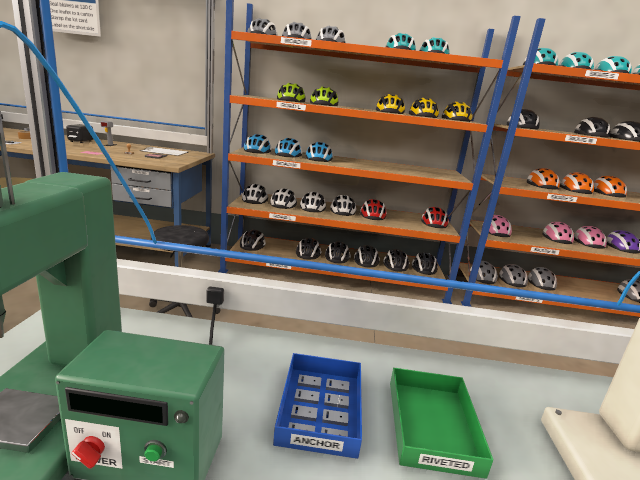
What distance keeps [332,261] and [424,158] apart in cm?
115.3

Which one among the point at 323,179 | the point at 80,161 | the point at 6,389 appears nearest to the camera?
the point at 6,389

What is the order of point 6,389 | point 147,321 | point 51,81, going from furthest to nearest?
point 147,321 → point 51,81 → point 6,389

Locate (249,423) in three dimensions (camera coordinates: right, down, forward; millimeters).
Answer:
(-130, 338, 739)

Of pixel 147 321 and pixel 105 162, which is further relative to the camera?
pixel 105 162

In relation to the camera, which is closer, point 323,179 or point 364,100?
point 364,100

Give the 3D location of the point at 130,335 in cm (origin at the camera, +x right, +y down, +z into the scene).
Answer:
(-30.2, 15.2, 63.9)

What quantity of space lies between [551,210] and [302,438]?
11.191 feet

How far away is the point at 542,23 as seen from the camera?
8.053ft

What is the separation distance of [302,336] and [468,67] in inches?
110.07

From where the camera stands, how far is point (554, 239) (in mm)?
3081

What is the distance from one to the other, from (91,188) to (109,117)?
3.189m

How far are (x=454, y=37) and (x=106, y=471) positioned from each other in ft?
10.968

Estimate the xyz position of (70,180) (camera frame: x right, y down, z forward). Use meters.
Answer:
(-0.422, -0.101, 0.677)

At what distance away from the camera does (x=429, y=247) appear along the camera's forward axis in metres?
3.593

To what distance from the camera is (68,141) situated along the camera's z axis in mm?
3224

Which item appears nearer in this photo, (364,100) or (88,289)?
(88,289)

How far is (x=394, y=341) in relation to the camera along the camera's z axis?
8.392 ft

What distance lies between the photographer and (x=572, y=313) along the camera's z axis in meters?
3.199

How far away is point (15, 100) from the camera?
347.7cm

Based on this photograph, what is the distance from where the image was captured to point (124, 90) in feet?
11.048

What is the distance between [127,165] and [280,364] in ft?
7.750

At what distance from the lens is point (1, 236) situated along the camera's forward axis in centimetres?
50.3
